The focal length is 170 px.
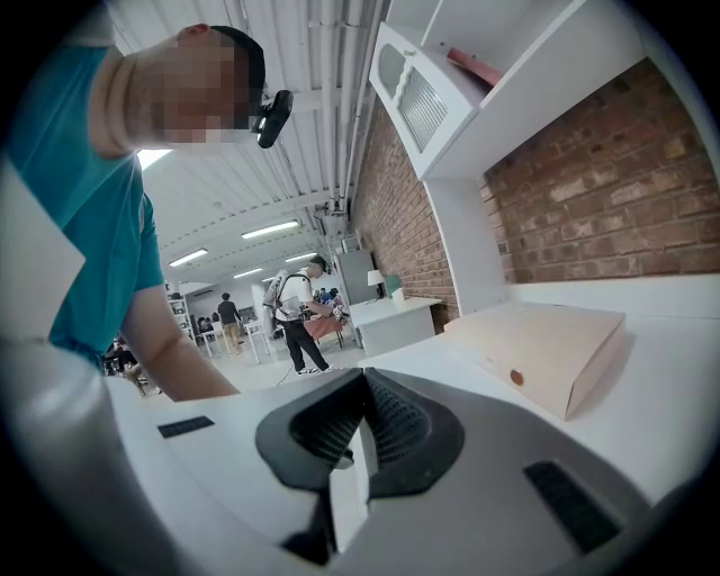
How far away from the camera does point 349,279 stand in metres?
2.522

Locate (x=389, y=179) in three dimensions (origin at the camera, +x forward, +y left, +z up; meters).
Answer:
(1.353, -0.231, 0.980)

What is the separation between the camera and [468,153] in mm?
365

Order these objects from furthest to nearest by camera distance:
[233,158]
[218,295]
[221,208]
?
[218,295] > [221,208] > [233,158]

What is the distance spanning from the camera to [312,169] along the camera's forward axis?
2.258 m

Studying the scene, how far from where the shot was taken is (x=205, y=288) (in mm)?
3659

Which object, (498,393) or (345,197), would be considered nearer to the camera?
(498,393)

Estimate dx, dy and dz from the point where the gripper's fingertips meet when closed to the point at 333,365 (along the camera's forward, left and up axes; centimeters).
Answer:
(209.7, 40.7, -98.3)

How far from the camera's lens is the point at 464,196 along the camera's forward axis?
509 mm

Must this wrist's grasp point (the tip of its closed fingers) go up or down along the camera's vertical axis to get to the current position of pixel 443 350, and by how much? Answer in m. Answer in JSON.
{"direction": "down", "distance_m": 0.103}

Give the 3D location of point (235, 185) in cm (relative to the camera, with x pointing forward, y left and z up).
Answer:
(197.6, 193.4, 157.9)

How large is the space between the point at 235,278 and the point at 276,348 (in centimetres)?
209.6

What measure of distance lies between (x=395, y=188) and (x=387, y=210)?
0.323 meters

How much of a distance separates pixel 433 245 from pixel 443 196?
59.0cm

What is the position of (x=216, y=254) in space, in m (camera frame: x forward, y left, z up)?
(3.414, 3.653, 0.863)

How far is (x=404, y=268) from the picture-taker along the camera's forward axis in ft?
5.333

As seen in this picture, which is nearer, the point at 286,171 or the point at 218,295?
the point at 286,171

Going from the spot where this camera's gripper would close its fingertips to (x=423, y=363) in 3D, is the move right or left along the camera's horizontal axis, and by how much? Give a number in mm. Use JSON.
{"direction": "right", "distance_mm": 146}

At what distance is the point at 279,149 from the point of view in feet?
5.448

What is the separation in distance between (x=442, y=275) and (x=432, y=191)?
2.200 feet

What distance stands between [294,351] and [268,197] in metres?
2.627

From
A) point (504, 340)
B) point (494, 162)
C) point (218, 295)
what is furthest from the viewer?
point (218, 295)

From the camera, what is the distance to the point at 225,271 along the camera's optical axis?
3.622m

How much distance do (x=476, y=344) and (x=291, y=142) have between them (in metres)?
2.600

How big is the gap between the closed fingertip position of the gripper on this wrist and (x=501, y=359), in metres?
0.252

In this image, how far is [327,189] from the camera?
115.18 inches

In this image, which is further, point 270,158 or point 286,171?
point 286,171
